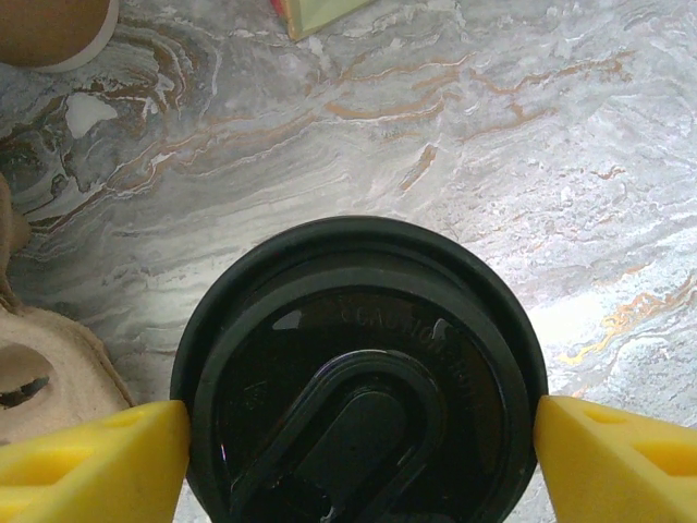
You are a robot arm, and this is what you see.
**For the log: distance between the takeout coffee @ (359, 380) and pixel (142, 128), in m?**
0.161 m

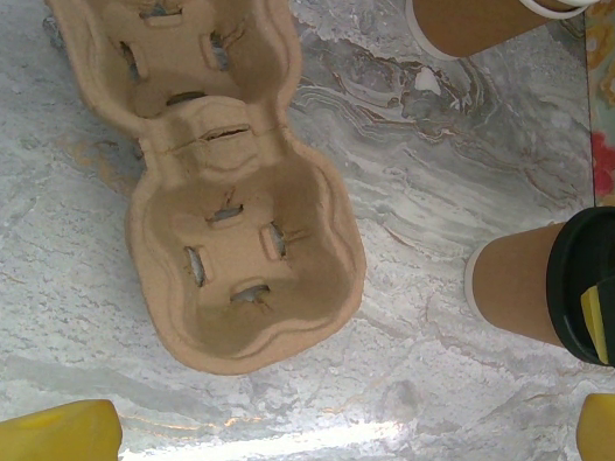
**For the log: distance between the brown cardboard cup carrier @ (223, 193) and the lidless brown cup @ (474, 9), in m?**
0.176 m

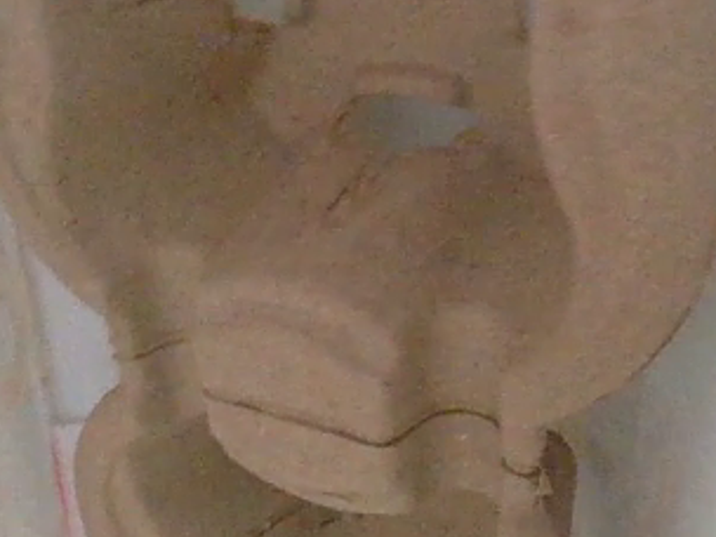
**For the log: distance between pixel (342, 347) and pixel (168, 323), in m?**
0.039 m

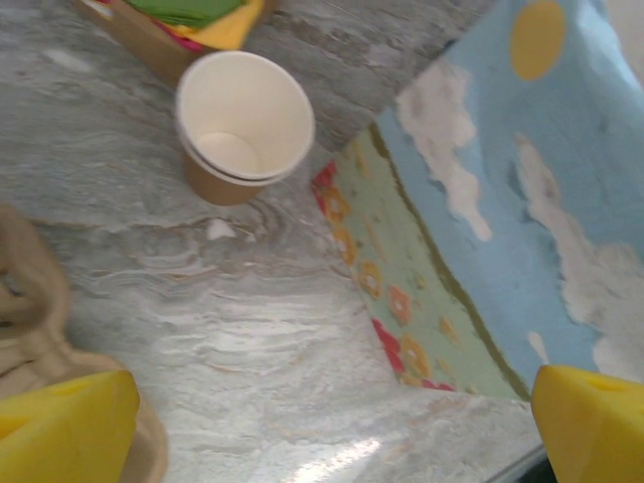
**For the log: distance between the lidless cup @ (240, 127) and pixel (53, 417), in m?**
0.288 m

